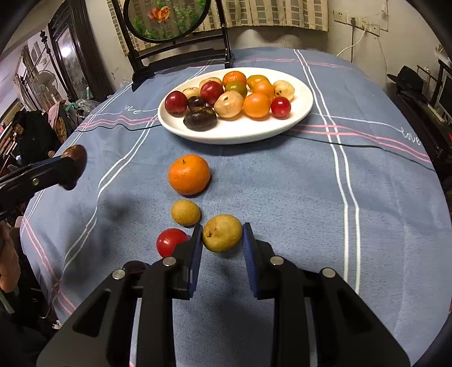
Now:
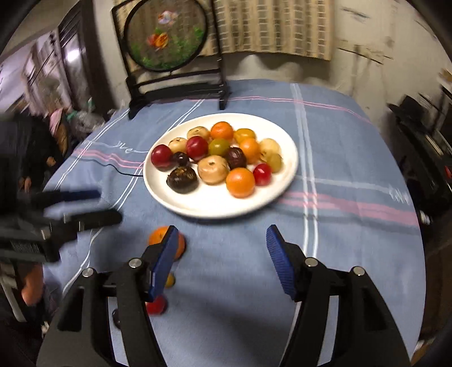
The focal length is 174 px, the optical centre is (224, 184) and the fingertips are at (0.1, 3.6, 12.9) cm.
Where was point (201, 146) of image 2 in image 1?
[217, 88]
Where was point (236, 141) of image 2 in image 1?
[249, 86]
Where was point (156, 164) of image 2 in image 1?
[171, 109]
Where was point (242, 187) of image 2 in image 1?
[263, 108]
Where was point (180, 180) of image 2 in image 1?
[199, 115]
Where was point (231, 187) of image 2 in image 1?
[251, 109]
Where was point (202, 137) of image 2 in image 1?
[216, 82]
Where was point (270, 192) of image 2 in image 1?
[293, 117]
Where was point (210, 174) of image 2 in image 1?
[228, 107]
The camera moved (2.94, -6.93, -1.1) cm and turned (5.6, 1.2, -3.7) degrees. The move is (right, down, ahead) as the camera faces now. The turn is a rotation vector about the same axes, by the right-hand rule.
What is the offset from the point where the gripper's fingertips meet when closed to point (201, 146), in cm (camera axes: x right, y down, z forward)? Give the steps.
Same point in image 1: (217, 88)
Lens distortion: too large to triangulate
Depth by eye ≈ 27.9 cm
Right of the camera ≈ -3.6 cm
Down from the camera ≈ -6.3 cm
Offset = (right, down, depth) − fingertips = (-3.6, -6.3, 27.9) − (0.1, 3.6, 12.9) = (-3.7, -9.9, 15.0) cm
If I closed now, would that point be between the fingertips? no
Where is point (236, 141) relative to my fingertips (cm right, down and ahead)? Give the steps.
Same point in image 1: (249, 86)
Lens distortion: too large to triangulate
Depth by eye ≈ 30.4 cm
Right of the camera ≈ 2.1 cm
Down from the camera ≈ -7.7 cm
Offset = (right, down, depth) − fingertips = (2.1, -7.7, 30.4) − (0.1, 3.6, 12.9) = (2.0, -11.3, 17.5) cm
If I closed now, would that point be between the fingertips? no
